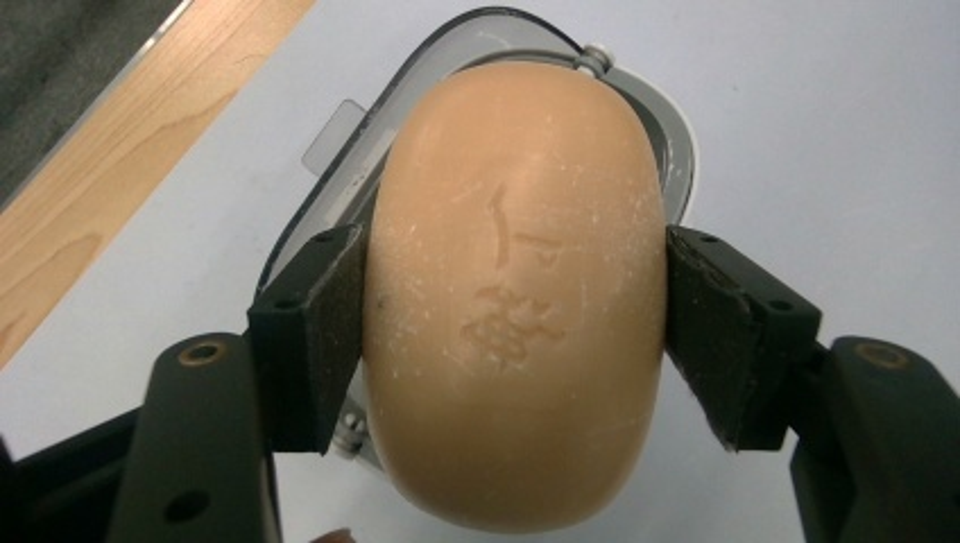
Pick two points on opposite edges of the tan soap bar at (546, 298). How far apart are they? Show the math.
True size ≈ 5.7 cm
Opposite edges: (365, 289), (663, 304)
Size in the image = √((663 − 365)² + (304 − 289)²) = 298 px
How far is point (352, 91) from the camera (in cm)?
19.3
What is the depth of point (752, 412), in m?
0.08
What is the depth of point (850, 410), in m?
0.06
